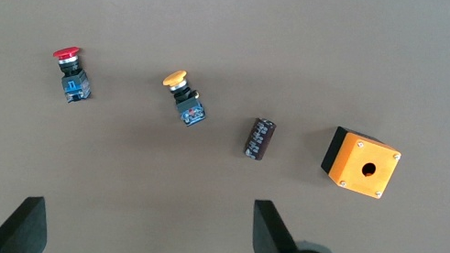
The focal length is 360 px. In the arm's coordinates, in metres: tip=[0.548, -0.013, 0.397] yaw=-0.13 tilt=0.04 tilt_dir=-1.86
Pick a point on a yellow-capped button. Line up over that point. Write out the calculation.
Yellow-capped button: at (172, 80)
Where the gripper would land: (168, 81)
Gap right in the image ≈ 0.007 m
Gap up in the image ≈ 0.001 m
Image right, in the arm's axes = (cos(yaw), sin(yaw)) = (cos(-0.13), sin(-0.13)) = (0.992, -0.130)
Image up, in the arm's axes = (-sin(yaw), cos(yaw)) = (0.130, 0.992)
Move = gap right × image right + gap up × image up = 0.007 × (0.992, -0.130) + 0.001 × (0.130, 0.992) = (0.007, 0.000) m
Target = tip + move = (0.548, -0.013) + (0.007, 0.000) = (0.555, -0.013) m
Length of the move = √(0.007² + 0.000²) = 0.007 m
Lined up to begin with (within 0.02 m)? 0.007 < 0.02, so yes
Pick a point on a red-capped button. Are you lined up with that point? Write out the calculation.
Red-capped button: at (69, 52)
Where the gripper would land: (168, 81)
Gap right in the image ≈ -0.144 m
Gap up in the image ≈ 0.045 m
Image right, in the arm's axes = (cos(yaw), sin(yaw)) = (cos(-0.13), sin(-0.13)) = (0.992, -0.130)
Image up, in the arm's axes = (-sin(yaw), cos(yaw)) = (0.130, 0.992)
Move = gap right × image right + gap up × image up = -0.144 × (0.992, -0.130) + 0.045 × (0.130, 0.992) = (-0.137, 0.063) m
Target = tip + move = (0.548, -0.013) + (-0.137, 0.063) = (0.411, 0.050) m
Length of the move = √((-0.137)² + 0.063²) = 0.151 m
Lined up (within 0.02 m)? 0.151 ≥ 0.02, so no
